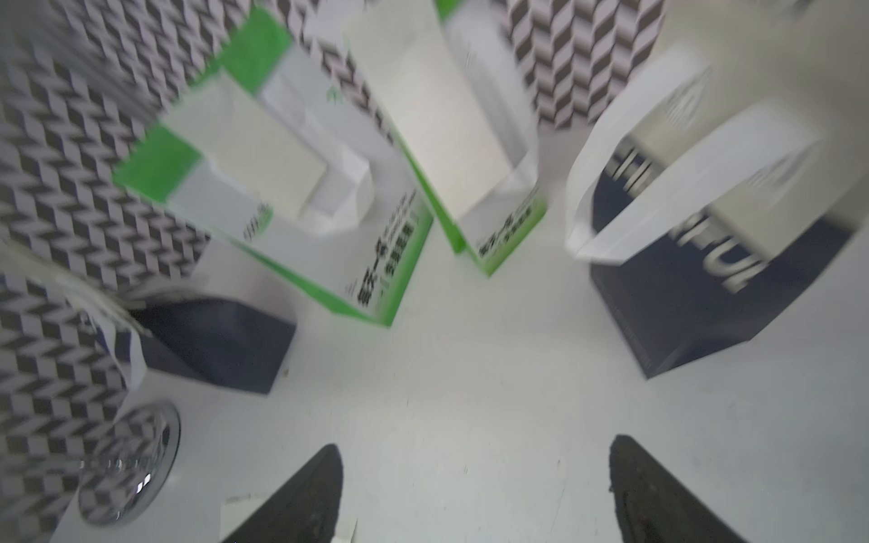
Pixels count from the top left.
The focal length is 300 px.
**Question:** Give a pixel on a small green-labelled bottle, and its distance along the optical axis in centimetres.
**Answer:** not found

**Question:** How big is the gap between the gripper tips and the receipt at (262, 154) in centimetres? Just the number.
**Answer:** 31.7

